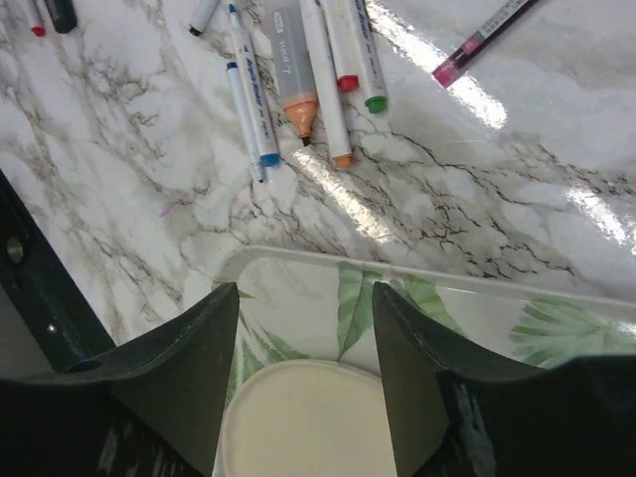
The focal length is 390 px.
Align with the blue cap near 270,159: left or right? Left.
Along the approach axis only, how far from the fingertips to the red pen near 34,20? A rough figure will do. ~0.31 m.
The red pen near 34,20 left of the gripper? Yes.
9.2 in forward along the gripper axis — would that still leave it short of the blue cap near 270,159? No.
